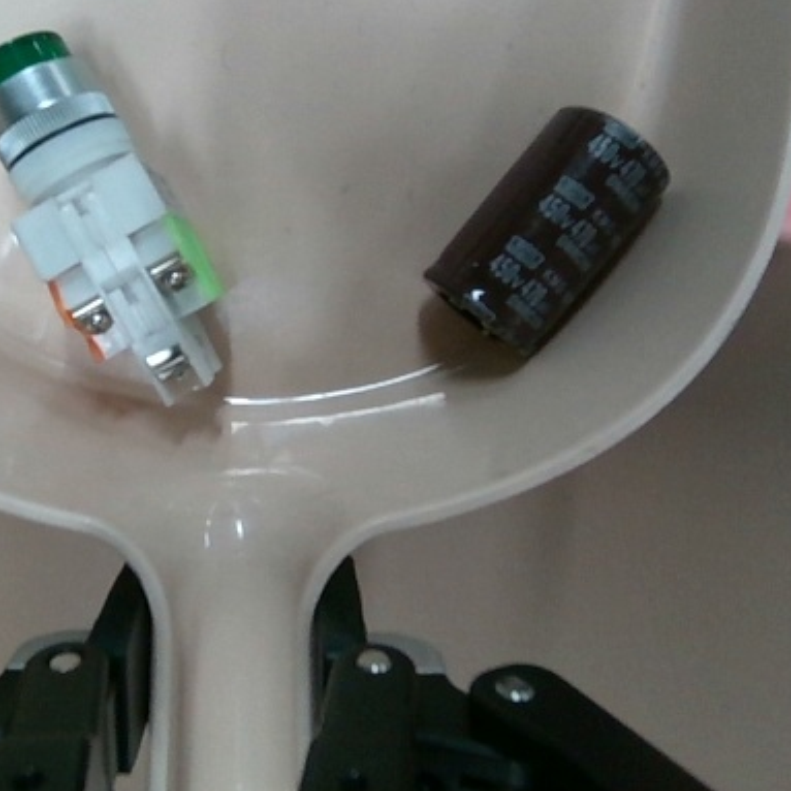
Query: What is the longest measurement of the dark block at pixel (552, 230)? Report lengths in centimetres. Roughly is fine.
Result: 6 centimetres
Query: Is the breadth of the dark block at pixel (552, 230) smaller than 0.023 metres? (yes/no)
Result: no
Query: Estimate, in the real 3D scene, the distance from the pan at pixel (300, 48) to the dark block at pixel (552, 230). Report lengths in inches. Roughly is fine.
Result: 3 inches
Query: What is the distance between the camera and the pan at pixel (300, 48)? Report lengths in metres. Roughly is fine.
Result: 0.20 metres
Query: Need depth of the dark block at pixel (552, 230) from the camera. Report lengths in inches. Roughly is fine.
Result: 7 inches
